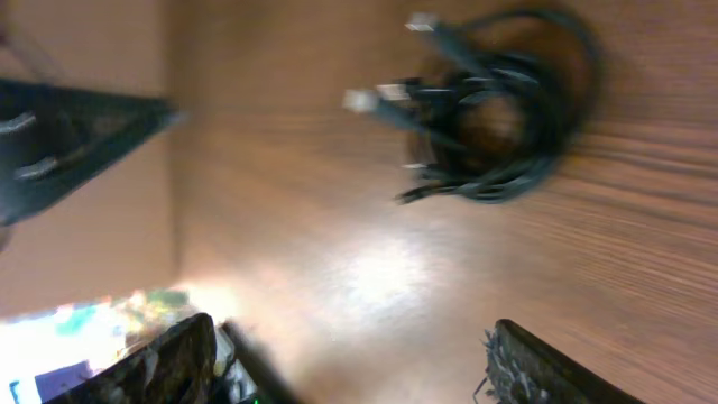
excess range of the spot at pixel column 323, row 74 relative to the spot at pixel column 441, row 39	5.6 inches
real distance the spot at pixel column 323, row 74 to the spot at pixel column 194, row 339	11.2 inches
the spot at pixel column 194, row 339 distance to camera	3.2 inches
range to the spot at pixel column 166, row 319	92.9 inches
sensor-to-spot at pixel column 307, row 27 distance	13.4 inches
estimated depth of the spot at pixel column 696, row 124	5.5 inches
